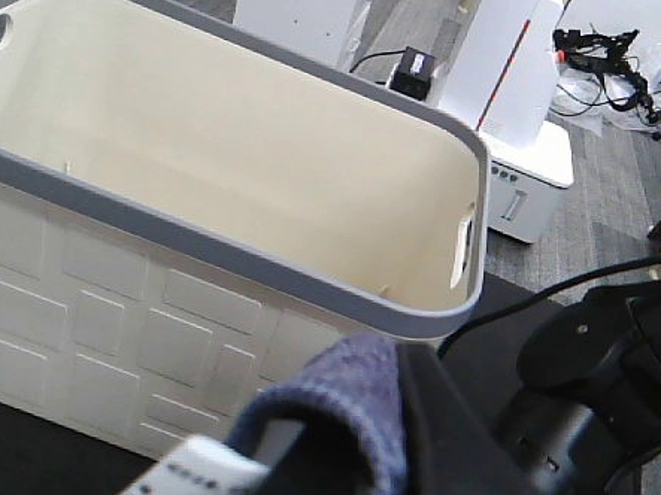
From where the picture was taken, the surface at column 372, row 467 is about 8 cm away.
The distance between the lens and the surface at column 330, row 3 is 213 cm.
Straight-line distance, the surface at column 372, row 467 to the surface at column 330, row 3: 217 cm.
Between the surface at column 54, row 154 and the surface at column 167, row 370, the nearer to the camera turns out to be the surface at column 167, row 370.
